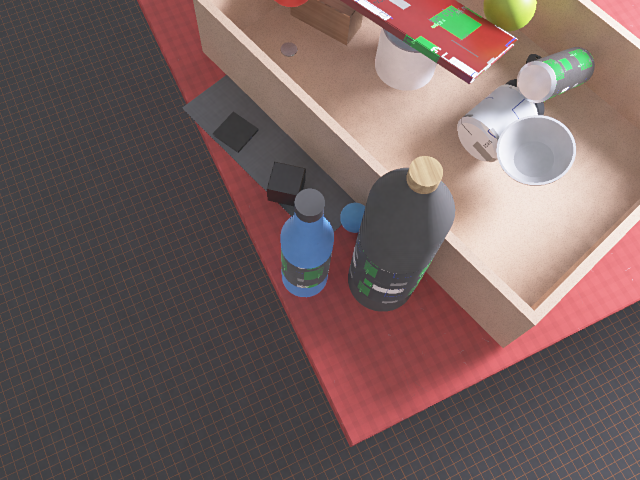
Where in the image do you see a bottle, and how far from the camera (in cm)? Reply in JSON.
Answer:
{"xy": [306, 246], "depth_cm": 72.3}

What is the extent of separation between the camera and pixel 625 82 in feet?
3.096

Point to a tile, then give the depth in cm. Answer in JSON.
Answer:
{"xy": [235, 132], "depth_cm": 94.6}

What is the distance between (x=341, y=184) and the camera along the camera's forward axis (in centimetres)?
92.0

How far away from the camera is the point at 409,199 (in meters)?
0.616

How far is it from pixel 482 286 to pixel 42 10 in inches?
61.23

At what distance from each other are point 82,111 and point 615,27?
129.2cm

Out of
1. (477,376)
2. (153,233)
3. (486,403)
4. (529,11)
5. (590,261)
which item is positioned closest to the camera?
(590,261)

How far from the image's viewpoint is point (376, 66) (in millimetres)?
991

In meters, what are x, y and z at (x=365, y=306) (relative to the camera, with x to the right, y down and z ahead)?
(0.058, 0.085, 0.867)

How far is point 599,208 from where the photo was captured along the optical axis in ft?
3.058

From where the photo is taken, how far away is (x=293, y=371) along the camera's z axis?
1.504m

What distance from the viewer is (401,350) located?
0.852 metres

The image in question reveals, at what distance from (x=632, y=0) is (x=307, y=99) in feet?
1.960

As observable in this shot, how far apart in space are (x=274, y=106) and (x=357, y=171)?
0.163 metres

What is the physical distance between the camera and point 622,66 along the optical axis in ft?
3.049

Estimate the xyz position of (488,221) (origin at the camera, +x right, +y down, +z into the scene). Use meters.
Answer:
(0.229, -0.025, 0.918)

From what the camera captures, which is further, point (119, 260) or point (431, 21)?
point (119, 260)

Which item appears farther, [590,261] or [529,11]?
[529,11]
